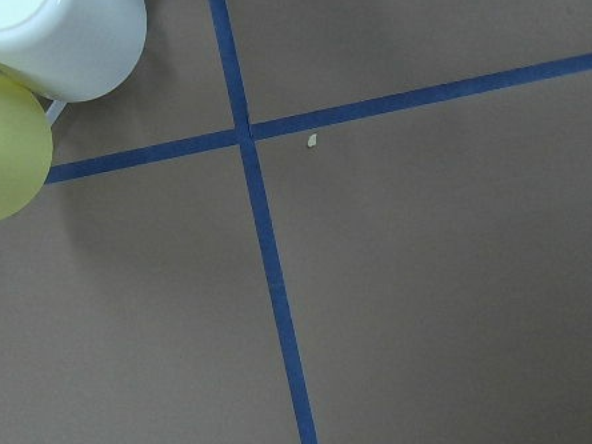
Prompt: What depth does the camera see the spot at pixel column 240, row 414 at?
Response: about 14.7 inches

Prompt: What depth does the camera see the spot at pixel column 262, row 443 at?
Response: about 14.7 inches

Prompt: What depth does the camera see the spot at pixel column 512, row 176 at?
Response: about 15.0 inches

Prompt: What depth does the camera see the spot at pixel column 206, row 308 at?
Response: about 14.7 inches

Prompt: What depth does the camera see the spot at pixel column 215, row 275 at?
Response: about 14.7 inches

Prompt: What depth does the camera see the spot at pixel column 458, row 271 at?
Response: about 14.9 inches

